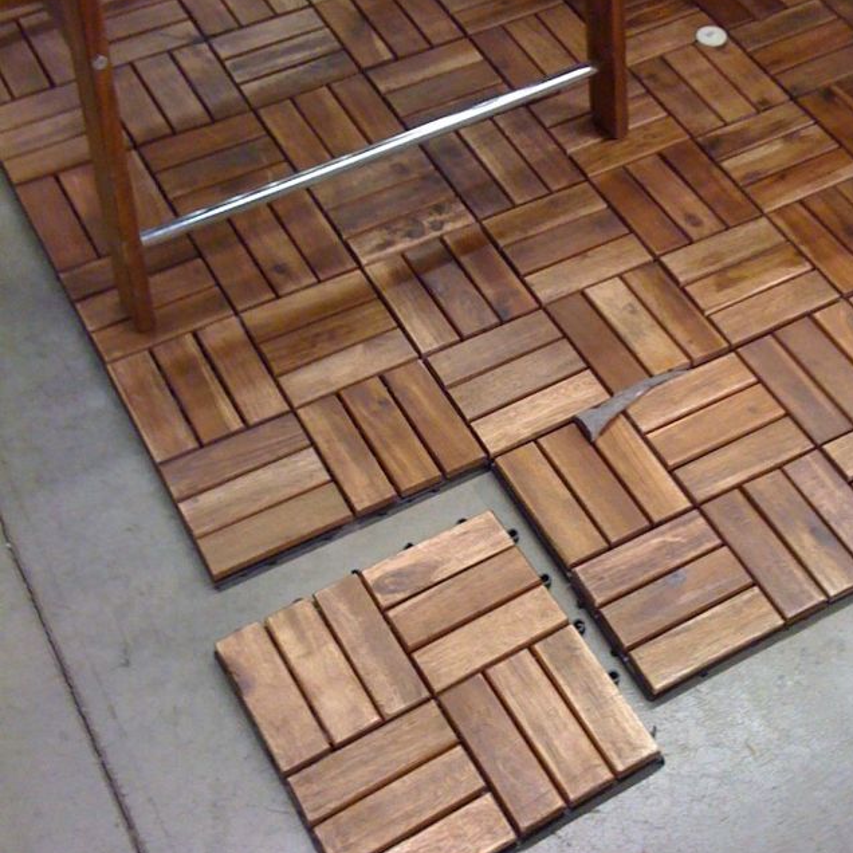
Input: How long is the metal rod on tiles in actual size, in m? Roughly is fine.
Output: Approx. 0.5 m.
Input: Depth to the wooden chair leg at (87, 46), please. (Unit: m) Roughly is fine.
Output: Approx. 1.8 m.
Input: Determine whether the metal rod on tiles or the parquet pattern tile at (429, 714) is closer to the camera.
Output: The parquet pattern tile.
